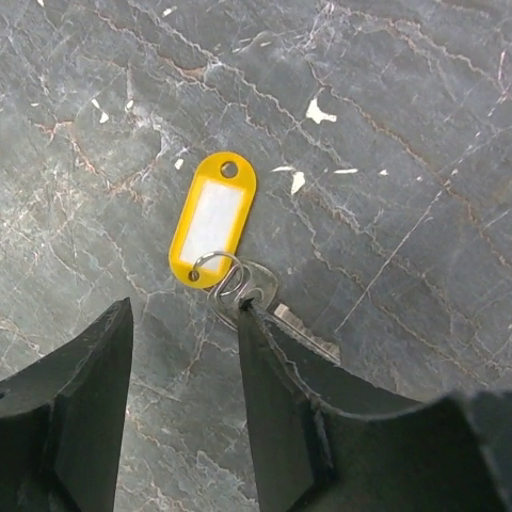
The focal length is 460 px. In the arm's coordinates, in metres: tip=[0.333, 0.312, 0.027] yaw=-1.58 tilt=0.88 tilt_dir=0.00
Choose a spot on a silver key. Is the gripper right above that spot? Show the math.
Silver key: at (262, 289)
Going straight down, the gripper lands at: (185, 303)
Gap right in the picture ≈ 0.028 m
Gap up in the picture ≈ 0.005 m
Picture right, in the arm's axes = (cos(yaw), sin(yaw)) = (cos(-1.58), sin(-1.58)) = (-0.009, -1.000)
Picture up, in the arm's axes = (-sin(yaw), cos(yaw)) = (1.000, -0.009)
Move = gap right × picture right + gap up × picture up = 0.028 × (-0.009, -1.000) + 0.005 × (1.000, -0.009) = (0.005, -0.028) m
New position = tip + move = (0.333, 0.312) + (0.005, -0.028) = (0.338, 0.284) m
Length of the move = √(0.005² + (-0.028)²) = 0.028 m
Lined up (within 0.02 m)? 0.028 ≥ 0.02, so no
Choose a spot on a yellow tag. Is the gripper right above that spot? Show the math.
Yellow tag: at (212, 219)
Going straight down, the gripper lands at: (185, 303)
Gap right in the picture ≈ 0.010 m
Gap up in the picture ≈ 0.030 m
Picture right, in the arm's axes = (cos(yaw), sin(yaw)) = (cos(-1.58), sin(-1.58)) = (-0.009, -1.000)
Picture up, in the arm's axes = (-sin(yaw), cos(yaw)) = (1.000, -0.009)
Move = gap right × picture right + gap up × picture up = 0.010 × (-0.009, -1.000) + 0.030 × (1.000, -0.009) = (0.030, -0.010) m
New position = tip + move = (0.333, 0.312) + (0.030, -0.010) = (0.363, 0.302) m
Length of the move = √(0.030² + (-0.010)²) = 0.032 m
Lined up (within 0.02 m)? 0.032 ≥ 0.02, so no
